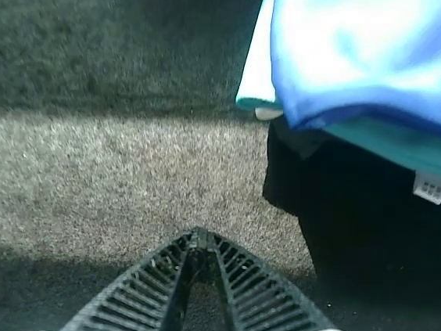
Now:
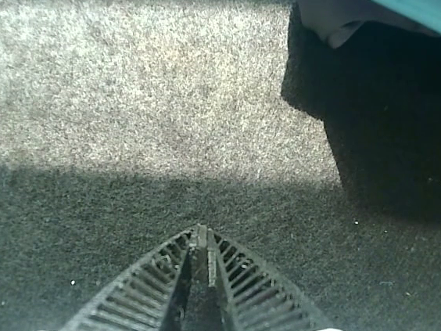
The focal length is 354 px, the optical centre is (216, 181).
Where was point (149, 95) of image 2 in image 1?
[154, 196]
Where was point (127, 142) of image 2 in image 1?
[133, 235]
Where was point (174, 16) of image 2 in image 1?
[176, 132]
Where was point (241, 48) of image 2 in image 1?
[229, 157]
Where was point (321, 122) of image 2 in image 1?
[296, 217]
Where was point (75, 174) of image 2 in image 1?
[88, 263]
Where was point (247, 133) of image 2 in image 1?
[235, 227]
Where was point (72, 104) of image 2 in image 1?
[89, 203]
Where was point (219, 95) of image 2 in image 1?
[212, 195]
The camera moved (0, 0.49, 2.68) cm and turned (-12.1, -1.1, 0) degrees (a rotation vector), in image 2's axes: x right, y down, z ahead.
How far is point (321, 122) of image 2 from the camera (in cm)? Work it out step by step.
In image 1: (296, 217)
Lens distortion: small
Corrected for the turn = (296, 217) rotated by (12.1, 1.1, 0) degrees = (303, 142)
Parallax in y = 142 - 122 = 20 px
Pixels from centre = 142 - 181 = -39 px
Depth = (focal length * move down - pixels from centre * move ahead) / parallax = (354 * 0.49 - (-39) * 2.68) / 20 = (173.46 - (-104.52)) / 20 = 277.98 / 20 = 13.9 cm
